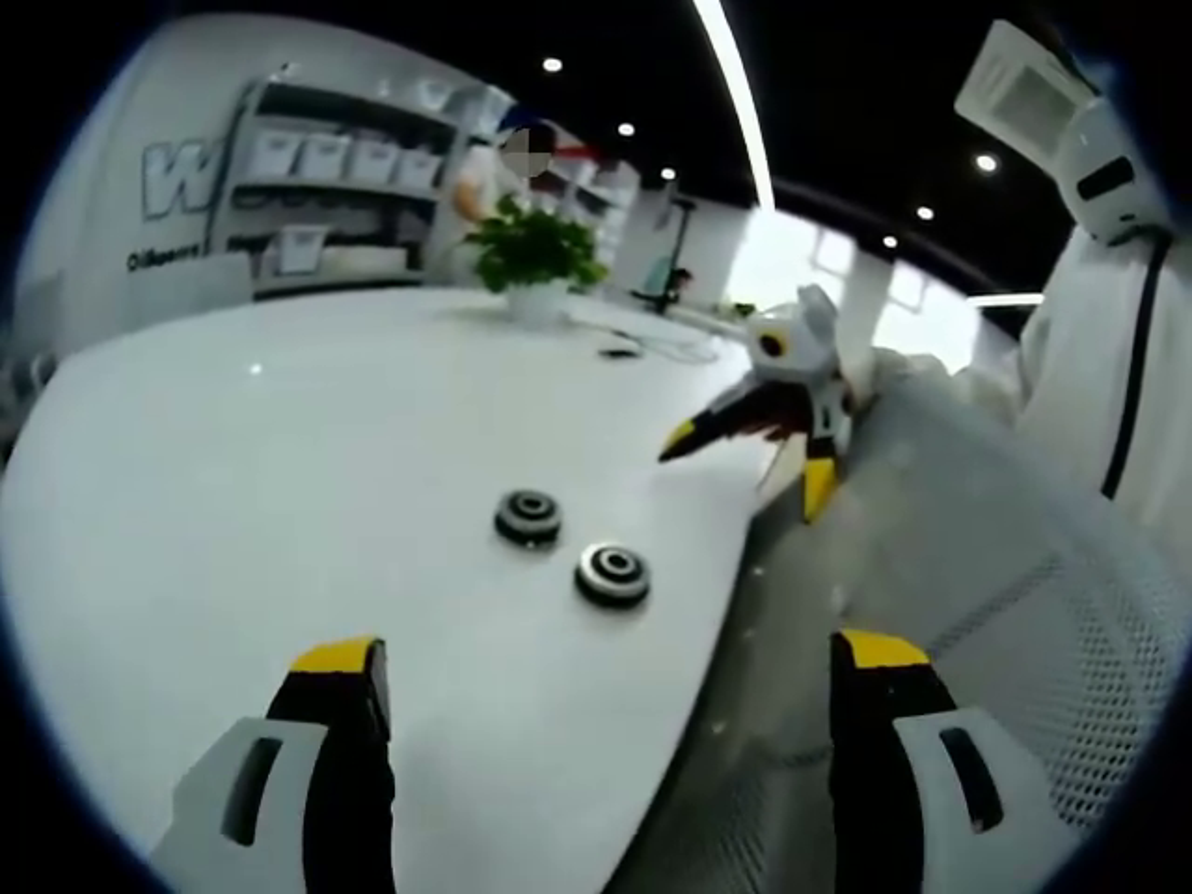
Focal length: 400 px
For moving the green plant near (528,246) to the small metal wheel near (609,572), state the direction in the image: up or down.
down
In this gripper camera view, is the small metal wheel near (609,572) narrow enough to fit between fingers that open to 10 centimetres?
yes
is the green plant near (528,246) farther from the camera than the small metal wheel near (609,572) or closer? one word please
farther
